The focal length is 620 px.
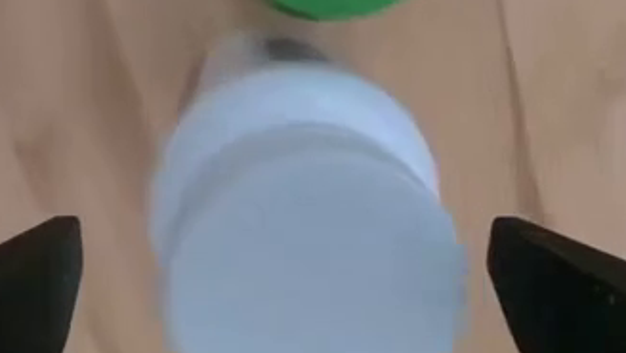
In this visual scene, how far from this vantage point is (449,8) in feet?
0.722

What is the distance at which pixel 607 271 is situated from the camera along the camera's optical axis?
0.089 metres

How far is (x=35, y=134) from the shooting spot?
0.215 meters

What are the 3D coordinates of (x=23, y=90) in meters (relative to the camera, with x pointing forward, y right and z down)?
(0.209, -0.103, -0.030)

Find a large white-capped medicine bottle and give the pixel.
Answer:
[310,271]

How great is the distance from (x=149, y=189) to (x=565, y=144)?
15.5 centimetres

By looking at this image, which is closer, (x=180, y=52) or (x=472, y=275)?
(x=180, y=52)

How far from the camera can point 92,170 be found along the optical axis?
0.728 ft

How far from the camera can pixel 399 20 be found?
0.718 ft

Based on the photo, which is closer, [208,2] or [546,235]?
[546,235]

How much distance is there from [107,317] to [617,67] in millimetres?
212

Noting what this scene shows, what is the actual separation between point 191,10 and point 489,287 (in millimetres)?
157

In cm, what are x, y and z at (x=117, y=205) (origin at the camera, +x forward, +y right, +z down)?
(22.7, -7.4, 1.1)

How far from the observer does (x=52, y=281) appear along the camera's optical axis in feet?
0.292

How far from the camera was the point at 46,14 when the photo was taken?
0.202 metres

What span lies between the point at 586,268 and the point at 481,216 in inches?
6.30

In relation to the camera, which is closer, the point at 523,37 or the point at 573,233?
the point at 523,37

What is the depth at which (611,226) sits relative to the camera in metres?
0.256
